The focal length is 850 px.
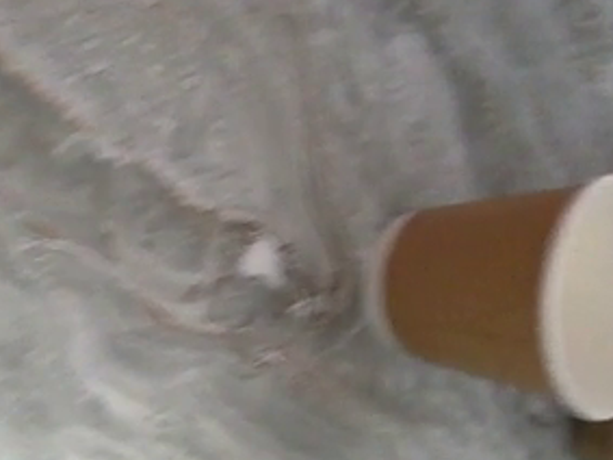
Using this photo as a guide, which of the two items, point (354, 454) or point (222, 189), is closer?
point (222, 189)

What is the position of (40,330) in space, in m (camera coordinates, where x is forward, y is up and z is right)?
(0.258, -0.031, -0.084)

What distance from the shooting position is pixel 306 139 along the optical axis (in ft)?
1.11

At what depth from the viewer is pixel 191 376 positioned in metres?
0.30

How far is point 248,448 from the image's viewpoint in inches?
12.57

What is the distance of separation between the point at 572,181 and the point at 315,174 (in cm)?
19.6

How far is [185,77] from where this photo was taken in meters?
0.30

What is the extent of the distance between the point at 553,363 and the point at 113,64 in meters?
0.18

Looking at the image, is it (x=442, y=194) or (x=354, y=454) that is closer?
(x=354, y=454)

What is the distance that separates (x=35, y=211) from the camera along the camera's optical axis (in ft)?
0.84

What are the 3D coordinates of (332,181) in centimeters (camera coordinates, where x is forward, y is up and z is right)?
(35.0, 1.9, 0.9)

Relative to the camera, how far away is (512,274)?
303mm

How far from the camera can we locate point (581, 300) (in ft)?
1.00

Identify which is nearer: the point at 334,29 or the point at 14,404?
the point at 14,404

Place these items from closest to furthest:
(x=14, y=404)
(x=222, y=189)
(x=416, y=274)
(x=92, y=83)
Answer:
(x=14, y=404) → (x=92, y=83) → (x=222, y=189) → (x=416, y=274)

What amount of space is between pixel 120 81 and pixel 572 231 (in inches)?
6.25

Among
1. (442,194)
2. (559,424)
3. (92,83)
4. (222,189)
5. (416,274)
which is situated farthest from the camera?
(559,424)

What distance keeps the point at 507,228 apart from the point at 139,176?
132 millimetres

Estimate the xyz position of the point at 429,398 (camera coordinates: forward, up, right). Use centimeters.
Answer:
(39.8, -7.8, 5.6)

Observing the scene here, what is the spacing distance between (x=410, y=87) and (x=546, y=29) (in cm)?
11.6

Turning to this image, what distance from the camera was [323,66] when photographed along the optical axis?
0.35 meters

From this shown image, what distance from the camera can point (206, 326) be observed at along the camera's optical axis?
0.30m

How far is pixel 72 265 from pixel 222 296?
0.06 m
